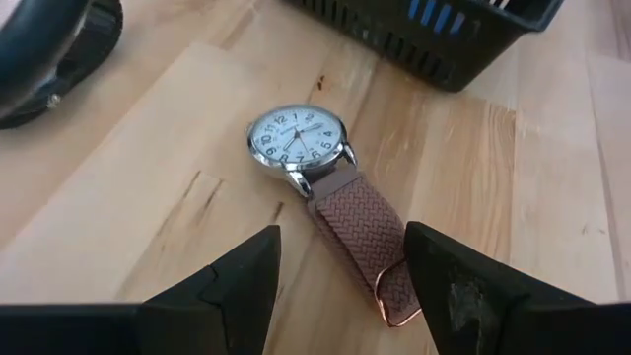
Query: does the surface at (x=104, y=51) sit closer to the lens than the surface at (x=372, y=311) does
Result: no
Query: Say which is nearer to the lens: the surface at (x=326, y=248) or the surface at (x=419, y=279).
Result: surface at (x=419, y=279)
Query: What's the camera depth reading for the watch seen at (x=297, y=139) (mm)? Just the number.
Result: 124
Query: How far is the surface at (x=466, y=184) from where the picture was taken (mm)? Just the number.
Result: 144
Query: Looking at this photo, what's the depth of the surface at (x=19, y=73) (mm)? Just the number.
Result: 109
